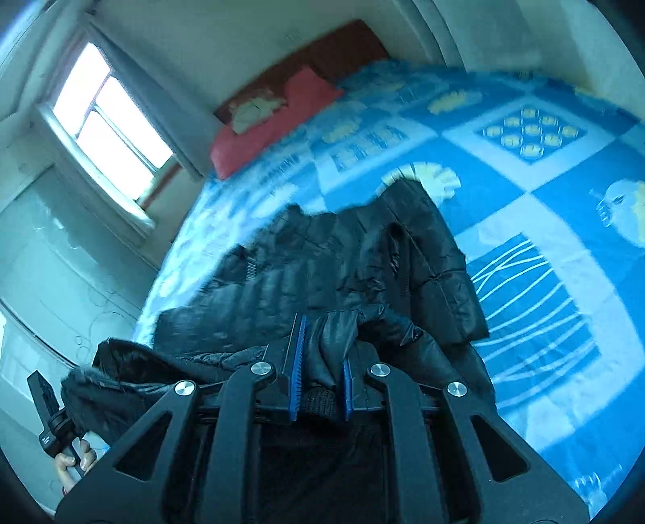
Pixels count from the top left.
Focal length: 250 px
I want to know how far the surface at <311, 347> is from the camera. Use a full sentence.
The camera is separated from the surface at <311, 347> by 10.0 cm.
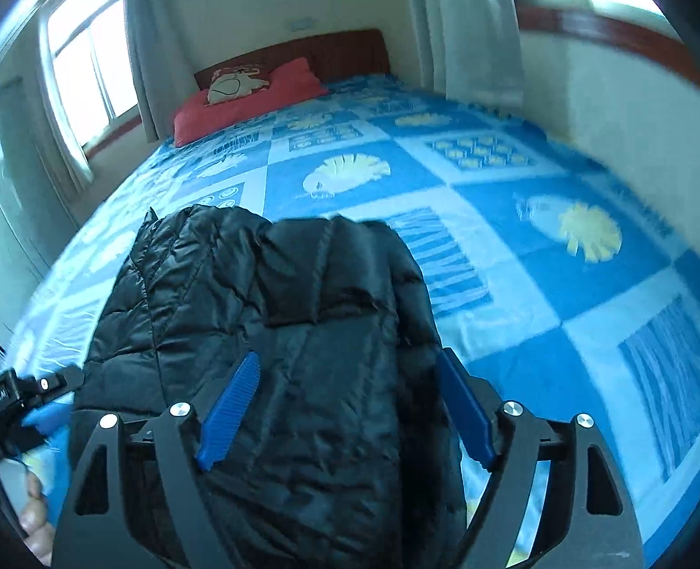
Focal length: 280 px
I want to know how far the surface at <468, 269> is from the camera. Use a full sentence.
The camera is separated from the surface at <468, 269> by 22.3 cm.
